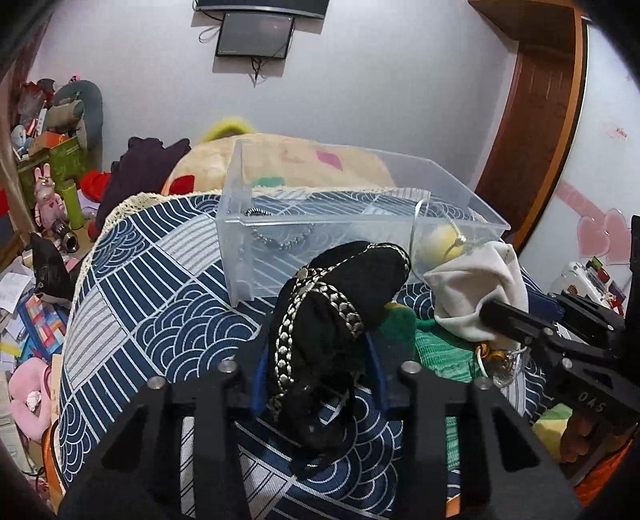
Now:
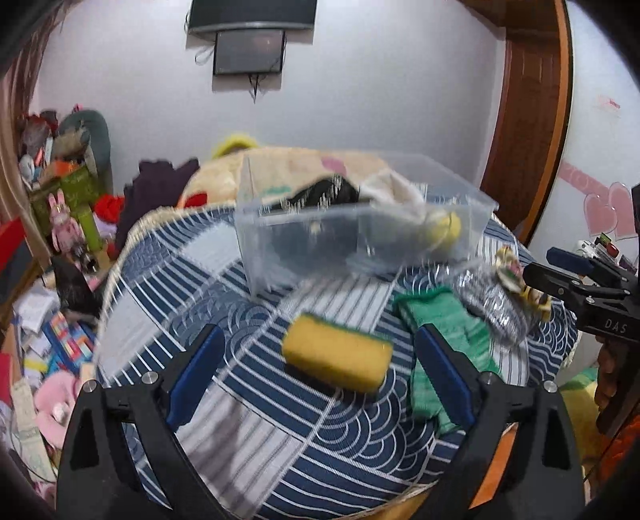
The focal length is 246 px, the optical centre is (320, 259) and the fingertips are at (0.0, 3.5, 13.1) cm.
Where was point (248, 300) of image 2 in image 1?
[226, 308]
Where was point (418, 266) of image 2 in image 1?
[419, 284]
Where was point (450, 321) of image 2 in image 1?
[455, 356]
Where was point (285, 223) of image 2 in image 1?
[275, 226]
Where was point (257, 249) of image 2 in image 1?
[239, 250]
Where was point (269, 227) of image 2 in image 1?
[256, 229]
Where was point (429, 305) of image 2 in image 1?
[431, 333]
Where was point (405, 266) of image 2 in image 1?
[405, 283]
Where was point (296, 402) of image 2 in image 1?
[279, 436]
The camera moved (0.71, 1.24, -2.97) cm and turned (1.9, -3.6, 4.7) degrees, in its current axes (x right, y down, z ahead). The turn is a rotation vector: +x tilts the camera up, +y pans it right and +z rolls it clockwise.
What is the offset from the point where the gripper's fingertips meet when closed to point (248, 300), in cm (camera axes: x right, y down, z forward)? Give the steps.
Same point in image 1: (226, 308)
Lens distortion: too large to triangulate
Depth ≈ 19.8 cm
Right of the camera ≈ -6.1 cm
Down from the camera ≈ 3.4 cm
From the fingertips = (right, down, depth) - fingertips = (-6.1, 3.4, 19.8) - (0.0, 3.5, 13.1) = (-6.1, -0.1, 6.7) cm
Would the fingertips close on that exact spot? no
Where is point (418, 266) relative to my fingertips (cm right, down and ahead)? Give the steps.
Same point in image 1: (419, 284)
Lens distortion: small
Without the rotation = (419, 284) rotated by (-1.9, 3.6, -4.7) degrees = (440, 284)
Shift in x = 440 - 418 = 22 px
Pixels from centre = 440 - 320 = 120 px
Depth = (focal length × move right - pixels from centre × move ahead) / shift = (246 × 0.71 - 120 × (-2.97)) / 22 = (174.66 - (-356.4)) / 22 = 531.06 / 22 = 24.1 cm
Right of the camera ≈ 10.1 cm
Down from the camera ≈ 0.7 cm
From the fingertips = (right, down, depth) - fingertips = (10.1, 0.7, 24.1) - (0.0, 3.5, 13.1) = (10.1, -2.8, 11.0) cm
Would the fingertips close on that exact spot? no
